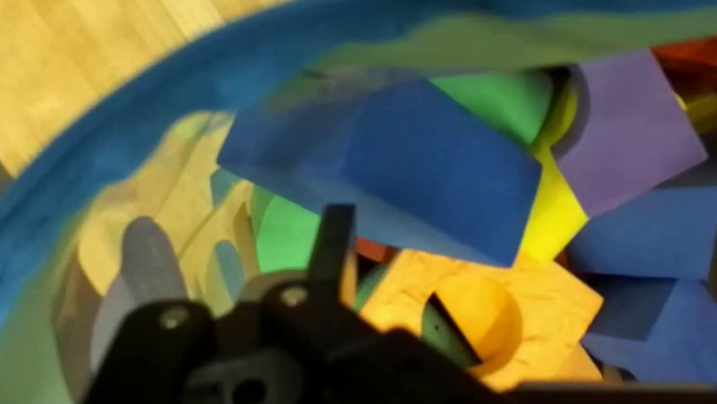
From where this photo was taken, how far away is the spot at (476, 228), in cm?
19.2
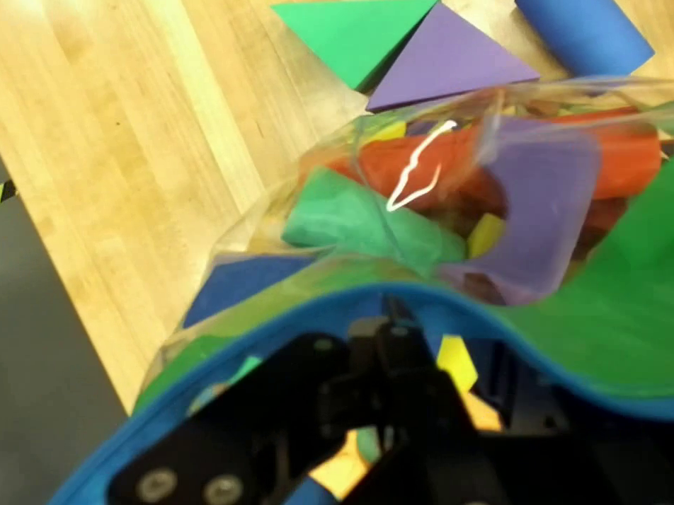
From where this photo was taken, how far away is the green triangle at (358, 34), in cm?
31.1
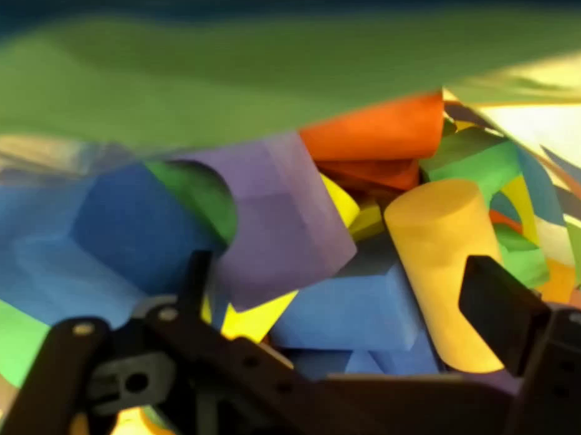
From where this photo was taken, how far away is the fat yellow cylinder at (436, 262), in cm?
18.6
